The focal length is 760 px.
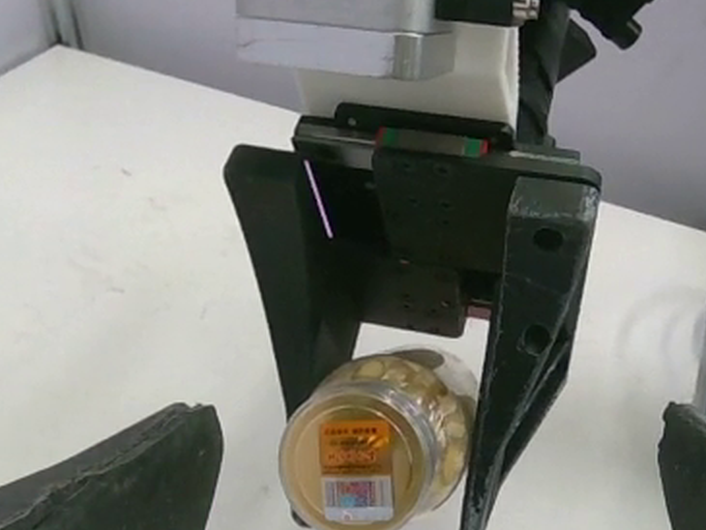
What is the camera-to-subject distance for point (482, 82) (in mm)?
192

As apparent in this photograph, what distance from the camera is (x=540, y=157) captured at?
0.201m

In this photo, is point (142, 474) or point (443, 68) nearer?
point (142, 474)

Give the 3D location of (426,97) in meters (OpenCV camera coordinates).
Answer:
(0.020, -0.043, 0.202)

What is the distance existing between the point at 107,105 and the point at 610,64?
0.467m

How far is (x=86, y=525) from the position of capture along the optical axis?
0.320 feet

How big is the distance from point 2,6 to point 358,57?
0.771 metres

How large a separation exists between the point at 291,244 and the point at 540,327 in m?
0.074

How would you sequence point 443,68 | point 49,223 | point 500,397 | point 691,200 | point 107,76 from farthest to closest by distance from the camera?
point 107,76 → point 691,200 → point 49,223 → point 500,397 → point 443,68

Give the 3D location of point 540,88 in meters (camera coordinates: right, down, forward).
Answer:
(0.063, -0.059, 0.252)

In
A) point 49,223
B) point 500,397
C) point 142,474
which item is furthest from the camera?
point 49,223

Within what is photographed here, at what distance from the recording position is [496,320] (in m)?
0.211

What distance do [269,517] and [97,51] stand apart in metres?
0.632

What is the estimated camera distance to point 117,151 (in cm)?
70.2

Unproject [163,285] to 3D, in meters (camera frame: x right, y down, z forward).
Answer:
(-0.137, 0.016, 0.572)

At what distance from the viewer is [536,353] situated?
20.8 centimetres

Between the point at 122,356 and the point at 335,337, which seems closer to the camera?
the point at 335,337

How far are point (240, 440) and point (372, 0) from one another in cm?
36.0

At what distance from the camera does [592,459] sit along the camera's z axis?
18.11 inches

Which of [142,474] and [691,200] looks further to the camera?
[691,200]

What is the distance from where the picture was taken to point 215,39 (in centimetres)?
80.9

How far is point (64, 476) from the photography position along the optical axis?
4.12 inches

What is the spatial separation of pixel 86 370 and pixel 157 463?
0.413 meters
